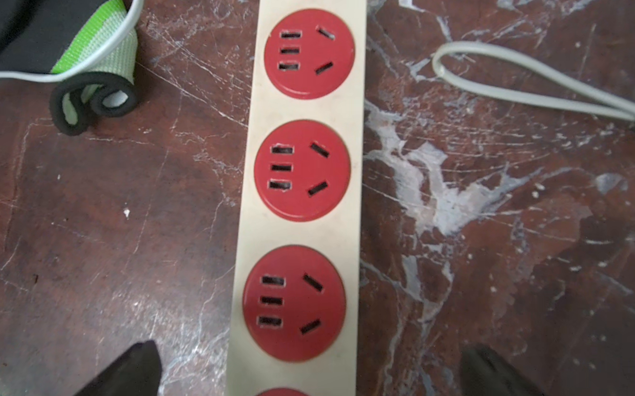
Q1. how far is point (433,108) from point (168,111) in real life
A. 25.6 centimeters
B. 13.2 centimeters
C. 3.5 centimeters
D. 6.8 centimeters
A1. B

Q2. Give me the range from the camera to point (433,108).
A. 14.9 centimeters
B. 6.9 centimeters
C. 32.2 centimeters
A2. A

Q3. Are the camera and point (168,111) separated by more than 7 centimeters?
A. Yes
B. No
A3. A

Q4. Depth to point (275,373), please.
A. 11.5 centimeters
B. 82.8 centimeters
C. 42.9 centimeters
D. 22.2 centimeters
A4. A

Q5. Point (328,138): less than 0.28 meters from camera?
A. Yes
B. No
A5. A

